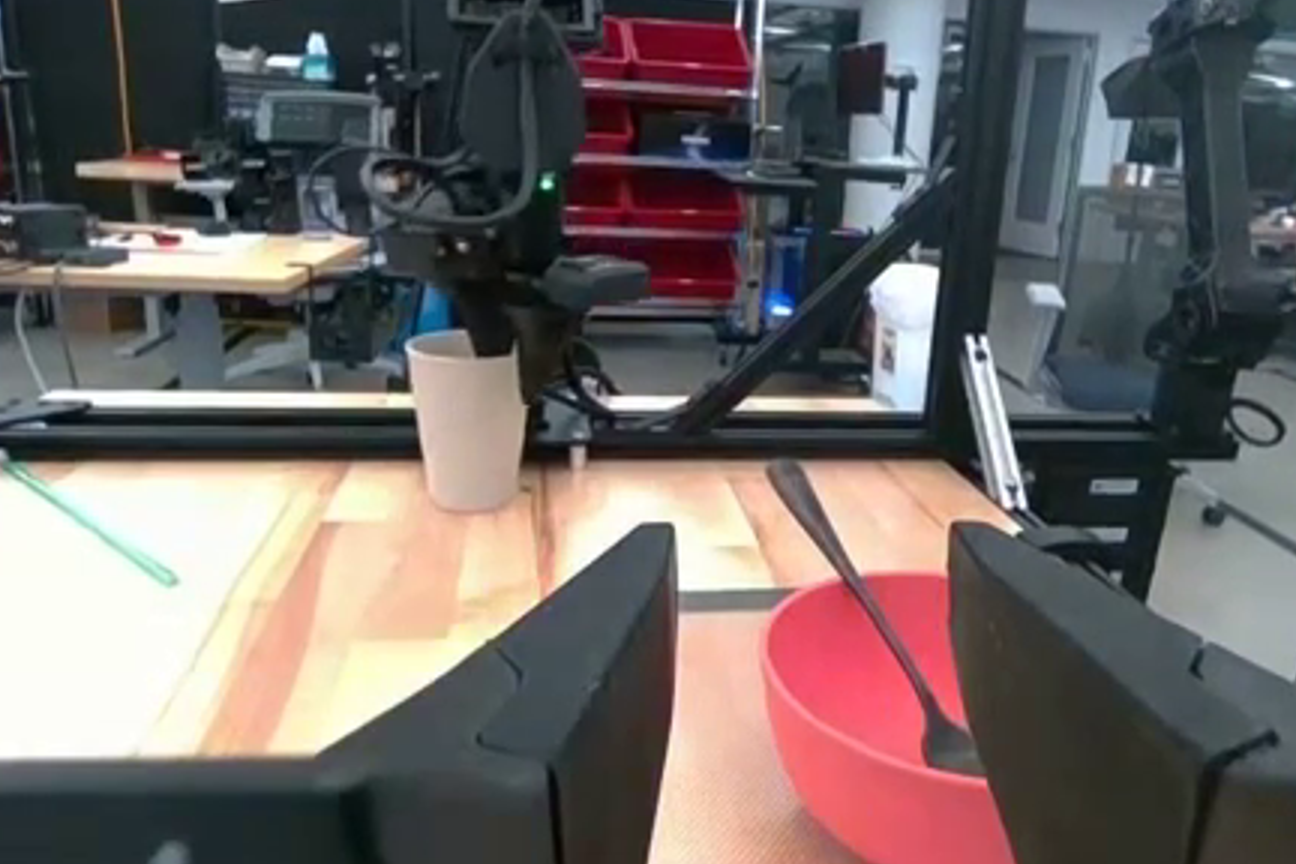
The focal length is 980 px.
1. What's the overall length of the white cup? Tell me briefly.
Estimated 12 cm.
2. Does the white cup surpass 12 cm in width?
no
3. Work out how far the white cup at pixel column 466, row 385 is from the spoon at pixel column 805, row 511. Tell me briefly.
Approximately 27 cm.
